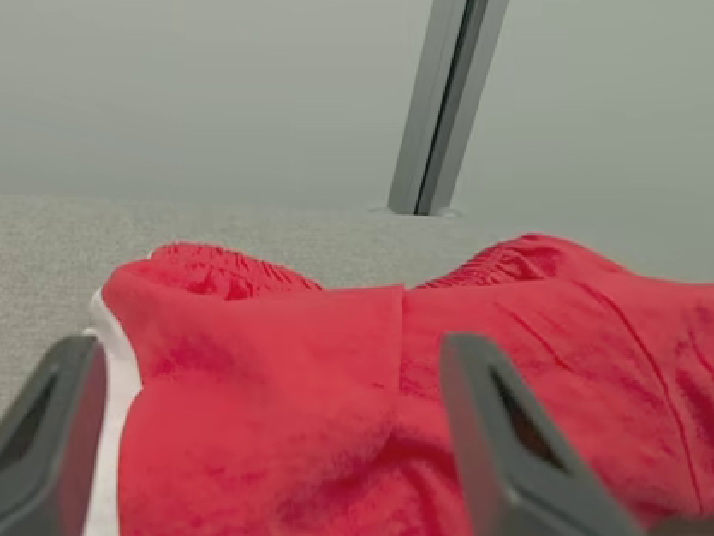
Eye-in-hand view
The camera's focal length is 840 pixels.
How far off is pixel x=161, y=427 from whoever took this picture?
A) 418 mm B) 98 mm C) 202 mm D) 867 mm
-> C
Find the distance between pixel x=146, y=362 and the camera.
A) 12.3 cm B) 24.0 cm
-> B
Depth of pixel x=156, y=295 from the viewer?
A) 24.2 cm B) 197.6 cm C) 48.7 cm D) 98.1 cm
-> A
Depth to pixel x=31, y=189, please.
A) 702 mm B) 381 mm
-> A
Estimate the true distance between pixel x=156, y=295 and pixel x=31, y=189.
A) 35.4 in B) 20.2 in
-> B
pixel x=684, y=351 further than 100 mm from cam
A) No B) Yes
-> B
